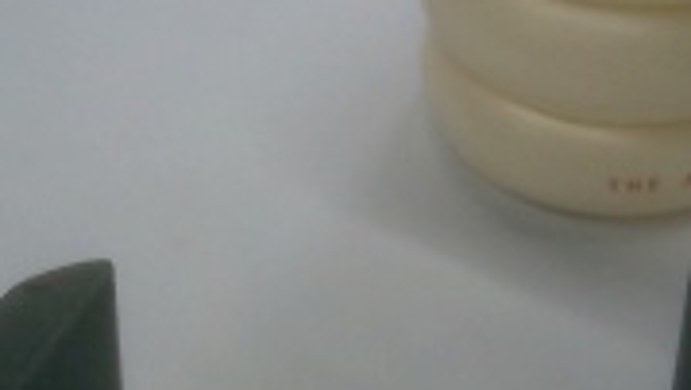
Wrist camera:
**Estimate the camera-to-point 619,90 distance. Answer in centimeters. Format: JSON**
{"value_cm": 18.4}

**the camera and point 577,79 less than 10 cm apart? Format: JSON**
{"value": false}

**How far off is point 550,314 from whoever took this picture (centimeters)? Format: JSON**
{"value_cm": 20.6}

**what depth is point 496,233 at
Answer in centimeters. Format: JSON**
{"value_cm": 22.5}

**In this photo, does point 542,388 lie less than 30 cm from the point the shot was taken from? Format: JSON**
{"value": true}

